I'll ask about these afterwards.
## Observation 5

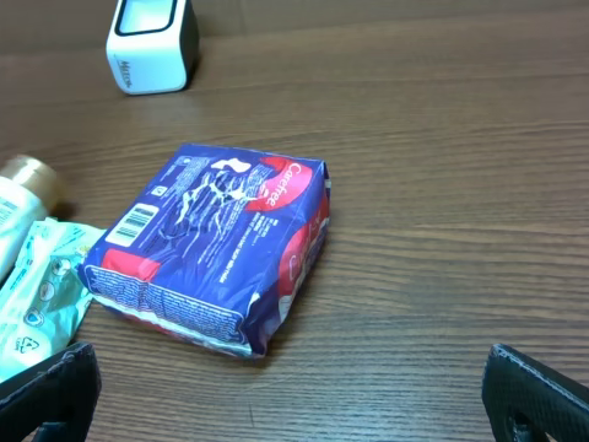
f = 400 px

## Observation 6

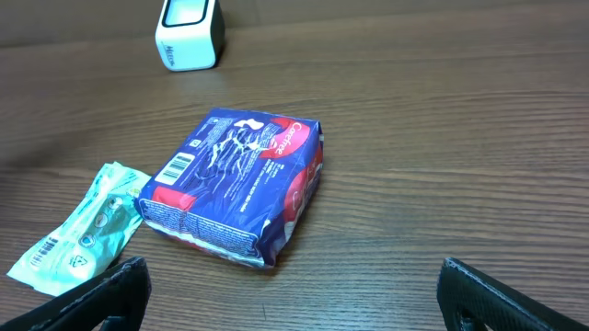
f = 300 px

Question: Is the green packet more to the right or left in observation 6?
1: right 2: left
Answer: 2

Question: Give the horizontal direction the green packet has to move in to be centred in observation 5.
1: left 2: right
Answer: 2

